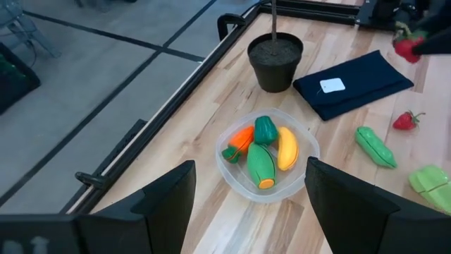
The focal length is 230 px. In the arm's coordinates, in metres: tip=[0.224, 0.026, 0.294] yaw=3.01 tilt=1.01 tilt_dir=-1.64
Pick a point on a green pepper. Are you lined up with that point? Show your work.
Green pepper: at (266, 130)
Going straight down, the gripper lands: below the picture
Gap right in the picture ≈ 0.035 m
Gap up in the picture ≈ 0.209 m
Picture right, in the arm's axes = (cos(yaw), sin(yaw)) = (cos(3.01), sin(3.01)) = (-0.991, 0.131)
Picture up, in the arm's axes = (-sin(yaw), cos(yaw)) = (-0.131, -0.991)
Move = gap right × picture right + gap up × picture up = 0.035 × (-0.991, 0.131) + 0.209 × (-0.131, -0.991) = (-0.062, -0.203) m
Goal = tip + move = (0.224, 0.026) + (-0.062, -0.203) = (0.162, -0.177) m
Length of the move = √((-0.062)² + (-0.203)²) = 0.212 m
Lined up (within 0.02 m)? 0.212 ≥ 0.02, so no
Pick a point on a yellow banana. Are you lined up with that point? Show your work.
Yellow banana: at (287, 149)
Going straight down, the gripper lands: below the picture
Gap right in the picture ≈ 0.071 m
Gap up in the picture ≈ 0.178 m
Picture right, in the arm's axes = (cos(yaw), sin(yaw)) = (cos(3.01), sin(3.01)) = (-0.991, 0.131)
Picture up, in the arm's axes = (-sin(yaw), cos(yaw)) = (-0.131, -0.991)
Move = gap right × picture right + gap up × picture up = 0.071 × (-0.991, 0.131) + 0.178 × (-0.131, -0.991) = (-0.094, -0.167) m
Goal = tip + move = (0.224, 0.026) + (-0.094, -0.167) = (0.130, -0.141) m
Length of the move = √((-0.094)² + (-0.167)²) = 0.192 m
Lined up (within 0.02 m)? 0.192 ≥ 0.02, so no
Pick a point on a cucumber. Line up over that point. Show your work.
Cucumber: at (260, 166)
Going straight down, the gripper lands: below the picture
Gap right in the picture ≈ 0.019 m
Gap up in the picture ≈ 0.141 m
Picture right, in the arm's axes = (cos(yaw), sin(yaw)) = (cos(3.01), sin(3.01)) = (-0.991, 0.131)
Picture up, in the arm's axes = (-sin(yaw), cos(yaw)) = (-0.131, -0.991)
Move = gap right × picture right + gap up × picture up = 0.019 × (-0.991, 0.131) + 0.141 × (-0.131, -0.991) = (-0.037, -0.137) m
Goal = tip + move = (0.224, 0.026) + (-0.037, -0.137) = (0.187, -0.111) m
Length of the move = √((-0.037)² + (-0.137)²) = 0.142 m
Lined up before the move (within 0.02 m)? 0.142 ≥ 0.02, so no
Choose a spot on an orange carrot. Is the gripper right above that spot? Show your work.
Orange carrot: at (239, 142)
Going straight down, the gripper lands: below the picture
Gap right in the picture ≈ -0.015 m
Gap up in the picture ≈ 0.201 m
Picture right, in the arm's axes = (cos(yaw), sin(yaw)) = (cos(3.01), sin(3.01)) = (-0.991, 0.131)
Picture up, in the arm's axes = (-sin(yaw), cos(yaw)) = (-0.131, -0.991)
Move = gap right × picture right + gap up × picture up = -0.015 × (-0.991, 0.131) + 0.201 × (-0.131, -0.991) = (-0.011, -0.201) m
Goal = tip + move = (0.224, 0.026) + (-0.011, -0.201) = (0.213, -0.175) m
Length of the move = √((-0.011)² + (-0.201)²) = 0.201 m
Lined up (within 0.02 m)? 0.201 ≥ 0.02, so no
